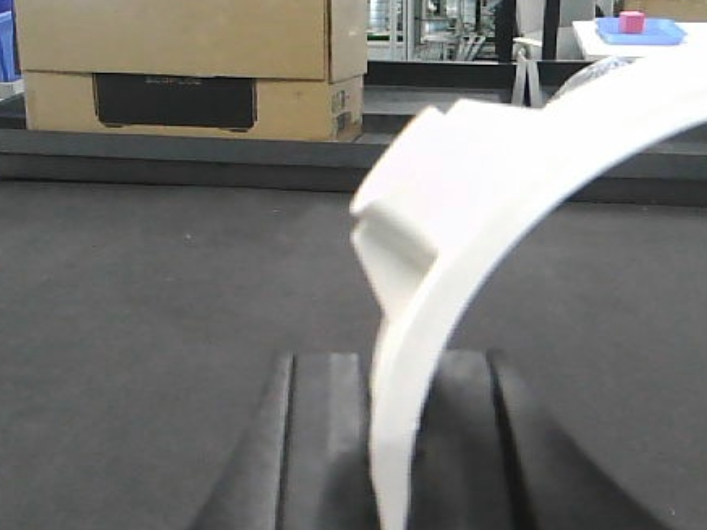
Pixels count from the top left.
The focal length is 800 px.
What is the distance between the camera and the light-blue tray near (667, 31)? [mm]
2273
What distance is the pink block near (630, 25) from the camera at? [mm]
2291
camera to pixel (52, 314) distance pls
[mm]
868
